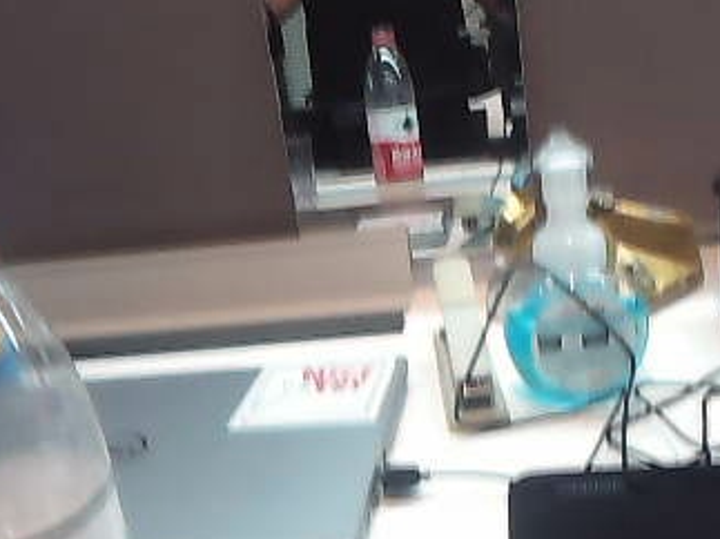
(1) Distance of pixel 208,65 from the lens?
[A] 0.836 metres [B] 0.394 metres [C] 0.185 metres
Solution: [A]
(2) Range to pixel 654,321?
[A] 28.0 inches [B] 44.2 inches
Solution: [A]
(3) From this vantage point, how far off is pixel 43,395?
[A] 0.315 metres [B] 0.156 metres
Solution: [A]
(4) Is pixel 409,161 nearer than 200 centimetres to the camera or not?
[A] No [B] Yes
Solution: [B]
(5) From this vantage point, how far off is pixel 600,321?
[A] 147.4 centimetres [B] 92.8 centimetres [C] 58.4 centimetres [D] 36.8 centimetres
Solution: [C]
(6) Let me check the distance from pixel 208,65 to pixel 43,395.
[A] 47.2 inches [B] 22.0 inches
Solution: [B]
